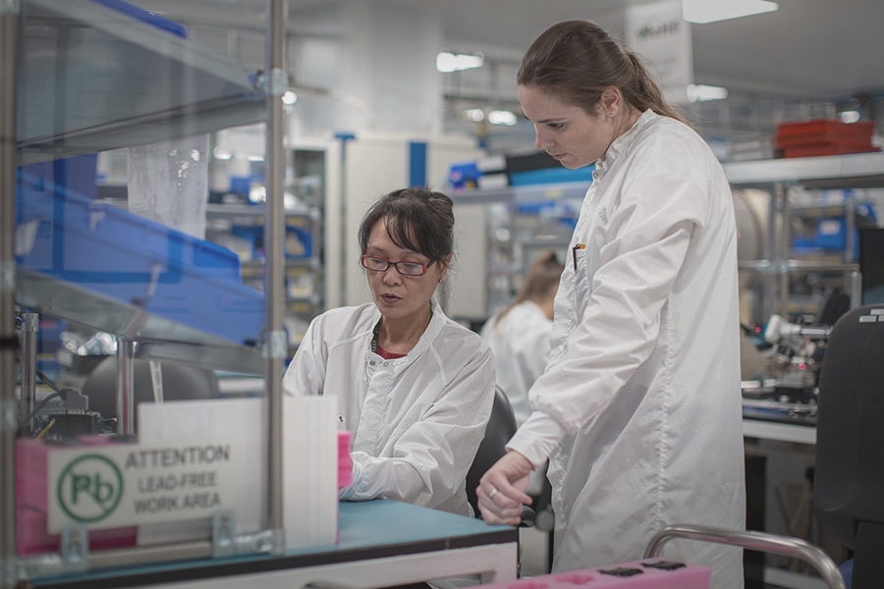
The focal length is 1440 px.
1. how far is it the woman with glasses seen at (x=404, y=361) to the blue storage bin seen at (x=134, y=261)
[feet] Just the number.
2.4
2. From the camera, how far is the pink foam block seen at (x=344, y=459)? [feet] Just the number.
6.7
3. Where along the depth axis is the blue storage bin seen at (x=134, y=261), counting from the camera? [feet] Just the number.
6.7
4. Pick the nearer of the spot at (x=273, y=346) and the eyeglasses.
spot at (x=273, y=346)
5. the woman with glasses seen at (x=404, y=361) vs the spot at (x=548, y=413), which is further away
woman with glasses seen at (x=404, y=361)
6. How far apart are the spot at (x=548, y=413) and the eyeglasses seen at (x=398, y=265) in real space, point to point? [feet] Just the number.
2.0
